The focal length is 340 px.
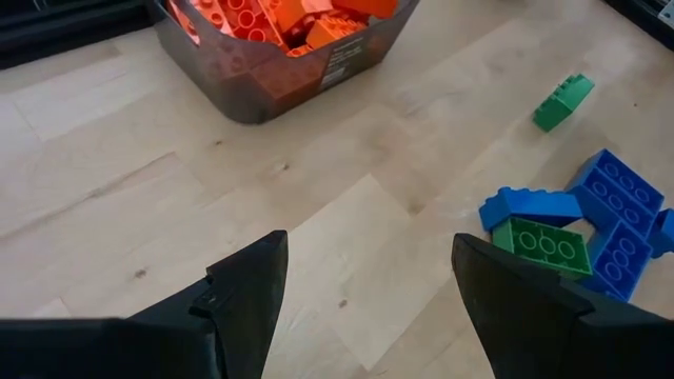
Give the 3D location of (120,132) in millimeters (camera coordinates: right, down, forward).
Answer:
(-151, -42, 233)

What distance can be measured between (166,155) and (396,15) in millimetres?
200

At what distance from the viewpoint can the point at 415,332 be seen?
0.217 m

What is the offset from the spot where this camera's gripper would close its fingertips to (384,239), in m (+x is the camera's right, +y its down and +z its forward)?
(0.022, 0.013, 0.133)

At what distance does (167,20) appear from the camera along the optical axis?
0.228 metres

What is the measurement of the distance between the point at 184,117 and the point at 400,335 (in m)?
0.214

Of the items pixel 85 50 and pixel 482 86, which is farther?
pixel 482 86

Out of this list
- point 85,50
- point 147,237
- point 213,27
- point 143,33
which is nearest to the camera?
point 213,27

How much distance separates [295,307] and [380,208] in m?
0.094

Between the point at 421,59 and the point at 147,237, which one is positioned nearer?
the point at 147,237

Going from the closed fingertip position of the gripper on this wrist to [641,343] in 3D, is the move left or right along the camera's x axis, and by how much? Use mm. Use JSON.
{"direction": "right", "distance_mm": 31}

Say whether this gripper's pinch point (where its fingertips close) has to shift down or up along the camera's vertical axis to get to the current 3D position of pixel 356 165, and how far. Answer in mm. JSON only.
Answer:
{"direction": "up", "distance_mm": 41}

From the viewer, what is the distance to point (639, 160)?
1.163ft

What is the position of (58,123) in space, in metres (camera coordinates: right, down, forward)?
(-0.187, -0.047, 0.225)

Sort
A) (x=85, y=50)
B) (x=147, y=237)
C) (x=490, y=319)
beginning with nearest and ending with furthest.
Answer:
1. (x=490, y=319)
2. (x=147, y=237)
3. (x=85, y=50)

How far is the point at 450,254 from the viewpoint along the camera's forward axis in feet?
0.818

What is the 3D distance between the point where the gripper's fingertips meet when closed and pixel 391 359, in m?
0.128

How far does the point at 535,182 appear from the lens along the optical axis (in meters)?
0.304

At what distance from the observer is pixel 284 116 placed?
0.273 meters

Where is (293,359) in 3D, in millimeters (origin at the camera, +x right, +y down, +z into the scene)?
(-26, 95, 194)

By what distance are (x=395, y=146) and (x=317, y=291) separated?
0.137m

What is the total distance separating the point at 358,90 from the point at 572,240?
0.210 m

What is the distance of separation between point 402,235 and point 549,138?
20.5cm

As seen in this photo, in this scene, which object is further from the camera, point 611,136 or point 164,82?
point 611,136

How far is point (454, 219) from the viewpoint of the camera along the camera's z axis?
26.4 centimetres

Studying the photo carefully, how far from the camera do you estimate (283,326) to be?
201 millimetres

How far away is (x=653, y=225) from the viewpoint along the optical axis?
0.282m
